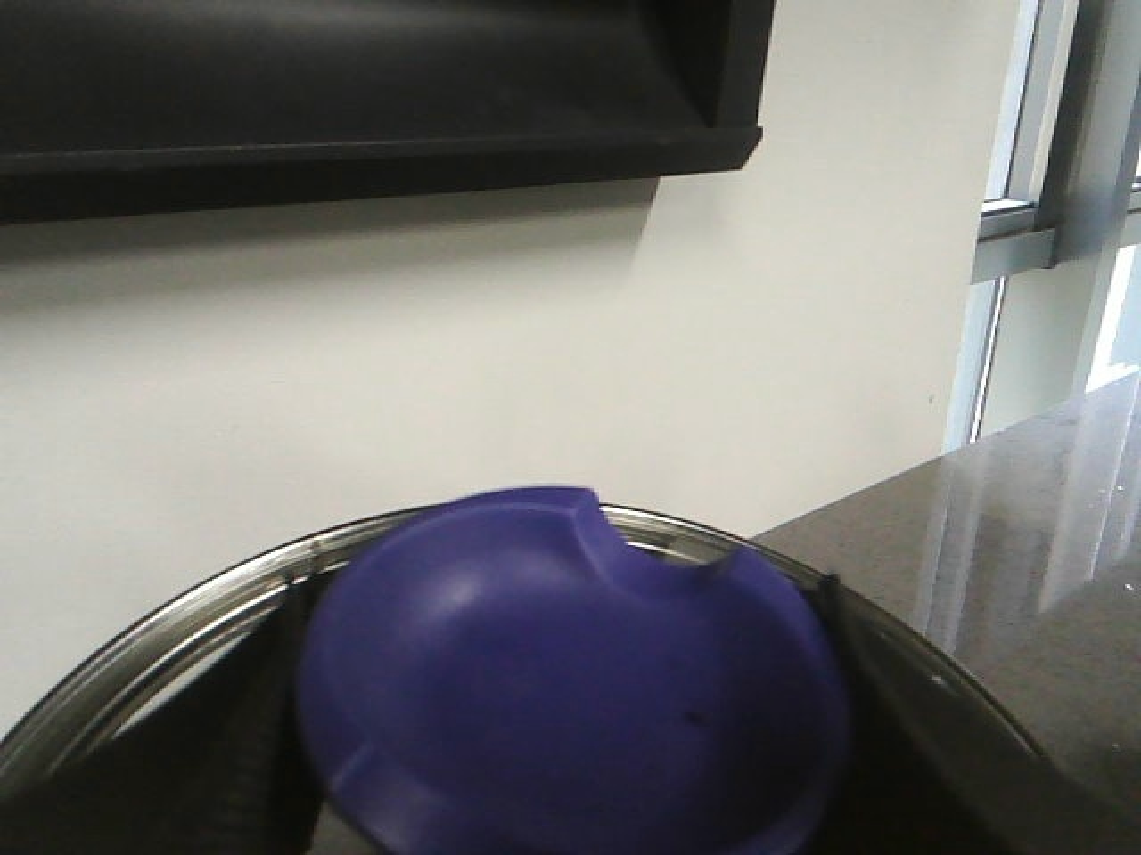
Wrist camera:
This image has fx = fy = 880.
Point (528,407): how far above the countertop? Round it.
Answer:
Its height is 0.16 m.
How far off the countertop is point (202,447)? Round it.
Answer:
It's 0.18 m up.
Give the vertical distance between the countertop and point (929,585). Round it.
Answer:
Its height is 0.00 m.
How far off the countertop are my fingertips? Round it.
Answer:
I'd estimate 0.29 m.
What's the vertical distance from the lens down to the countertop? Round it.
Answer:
It's 0.37 m up.
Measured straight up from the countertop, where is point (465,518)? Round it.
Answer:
It's 0.31 m up.
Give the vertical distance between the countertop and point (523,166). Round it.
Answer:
Its height is 0.30 m.
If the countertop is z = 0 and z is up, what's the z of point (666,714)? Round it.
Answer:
It's 0.30 m up.
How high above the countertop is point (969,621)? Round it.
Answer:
Its height is 0.00 m.
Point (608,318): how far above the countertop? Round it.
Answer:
It's 0.20 m up.
